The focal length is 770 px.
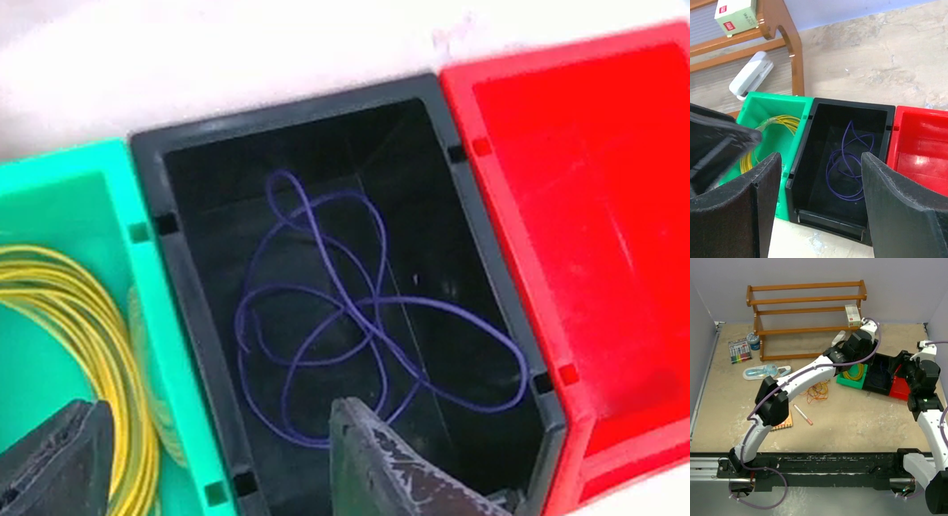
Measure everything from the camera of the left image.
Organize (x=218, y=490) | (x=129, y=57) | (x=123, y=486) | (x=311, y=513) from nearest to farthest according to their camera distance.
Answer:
(x=218, y=490)
(x=123, y=486)
(x=311, y=513)
(x=129, y=57)

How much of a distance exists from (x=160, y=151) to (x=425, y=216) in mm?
113

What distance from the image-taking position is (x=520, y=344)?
27.9cm

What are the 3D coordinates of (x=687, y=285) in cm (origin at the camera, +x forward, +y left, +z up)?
(36.7, -15.5, -1.3)

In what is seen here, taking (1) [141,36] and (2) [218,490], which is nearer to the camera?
(2) [218,490]

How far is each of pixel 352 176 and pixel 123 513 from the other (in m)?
0.180

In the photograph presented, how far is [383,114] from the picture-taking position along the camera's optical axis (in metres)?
0.300

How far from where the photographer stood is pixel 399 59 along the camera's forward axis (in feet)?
1.284

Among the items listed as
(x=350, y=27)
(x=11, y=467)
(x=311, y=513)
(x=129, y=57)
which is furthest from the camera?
(x=350, y=27)

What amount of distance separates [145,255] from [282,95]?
14.5cm

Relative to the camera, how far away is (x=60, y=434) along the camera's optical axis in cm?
11.3

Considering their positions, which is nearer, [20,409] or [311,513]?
[20,409]

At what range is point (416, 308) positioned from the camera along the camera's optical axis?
1.129 feet

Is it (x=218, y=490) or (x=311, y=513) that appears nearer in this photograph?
(x=218, y=490)

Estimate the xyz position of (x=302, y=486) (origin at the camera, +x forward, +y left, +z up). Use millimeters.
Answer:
(319, 18, -96)

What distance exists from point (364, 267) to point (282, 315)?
0.146ft

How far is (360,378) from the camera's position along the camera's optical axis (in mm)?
339

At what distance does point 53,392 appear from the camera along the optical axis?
0.985 feet

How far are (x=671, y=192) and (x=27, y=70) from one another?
0.969 feet

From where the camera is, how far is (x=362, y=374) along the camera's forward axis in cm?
34.0

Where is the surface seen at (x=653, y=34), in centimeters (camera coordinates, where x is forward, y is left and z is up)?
(33.5, -12.6, 9.2)

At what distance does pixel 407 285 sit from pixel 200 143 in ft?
0.405

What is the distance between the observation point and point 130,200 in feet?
0.829
